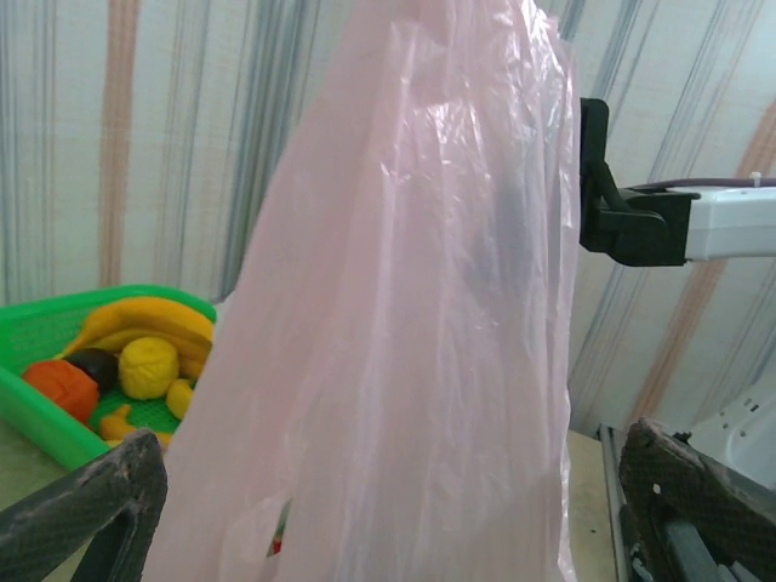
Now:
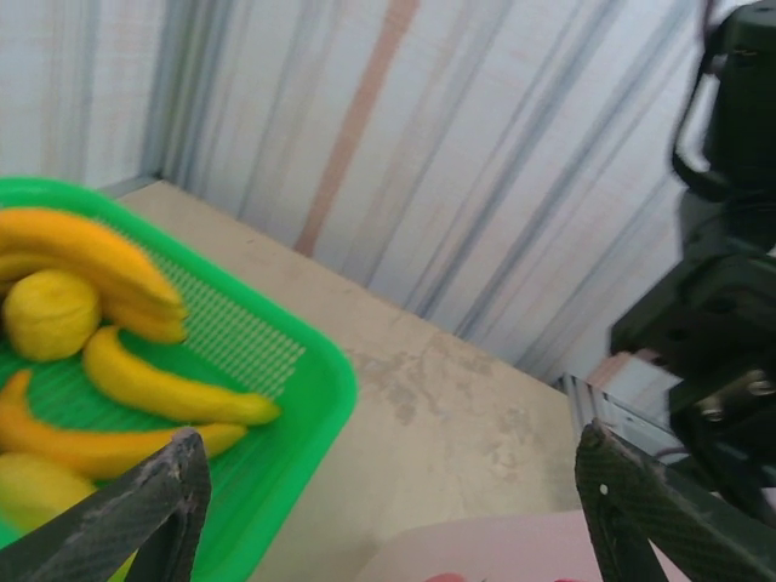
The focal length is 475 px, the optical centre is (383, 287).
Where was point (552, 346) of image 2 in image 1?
[580, 398]
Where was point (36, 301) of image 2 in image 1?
[137, 353]
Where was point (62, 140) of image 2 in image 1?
[165, 269]
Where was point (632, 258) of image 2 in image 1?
[627, 301]
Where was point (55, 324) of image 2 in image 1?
[148, 368]
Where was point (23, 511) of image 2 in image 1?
hidden
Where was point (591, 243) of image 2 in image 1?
[585, 293]
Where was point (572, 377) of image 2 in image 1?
[608, 428]
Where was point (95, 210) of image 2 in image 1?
[180, 301]
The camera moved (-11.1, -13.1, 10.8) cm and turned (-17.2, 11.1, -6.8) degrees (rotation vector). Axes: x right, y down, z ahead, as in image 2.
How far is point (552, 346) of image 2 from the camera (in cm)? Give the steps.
Match in image 1: (580, 398)
Lens distortion: small
Without the rotation = (580, 398) rotated by (17.2, -11.1, 6.8) degrees = (470, 267)
Disparity in x = 470 - 552 = -82 px
Pixels from centre = 470 - 383 = 87 px
Depth = (focal length * move right - pixels from centre * move ahead) / disparity = (475 * (-11.1) - 87 * 10.8) / (-82) = (-5272.5 - 939.6) / (-82) = -6212.1 / (-82) = 75.8 cm
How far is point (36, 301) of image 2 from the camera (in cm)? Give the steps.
Match in image 1: (137, 353)
Lens distortion: small
Without the rotation = (137, 353) rotated by (17.2, -11.1, 6.8) degrees = (2, 168)
Disparity in y = 168 - 301 = -133 px
Pixels from centre = 168 - 287 = -119 px
Depth = (focal length * move down - pixels from centre * move ahead) / disparity = (475 * (-13.1) - (-119) * 10.8) / (-133) = (-6222.5 - (-1285.2)) / (-133) = -4937.3 / (-133) = 37.1 cm
